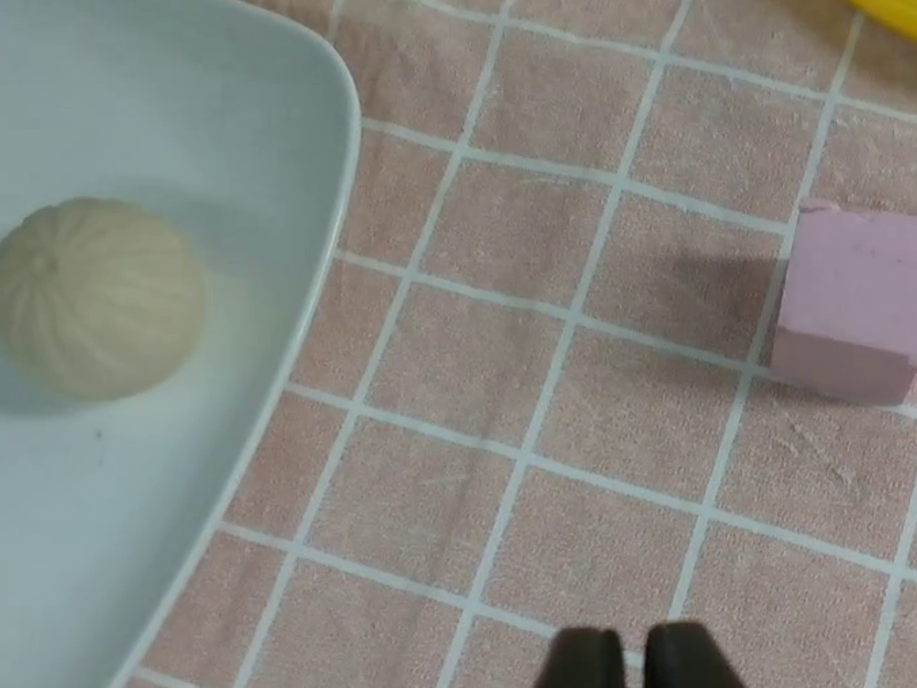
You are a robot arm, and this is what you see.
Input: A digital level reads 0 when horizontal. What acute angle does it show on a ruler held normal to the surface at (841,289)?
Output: ~89°.
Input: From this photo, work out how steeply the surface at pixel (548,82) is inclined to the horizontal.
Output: ~0°.
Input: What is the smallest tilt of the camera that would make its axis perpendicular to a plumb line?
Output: ~66°.
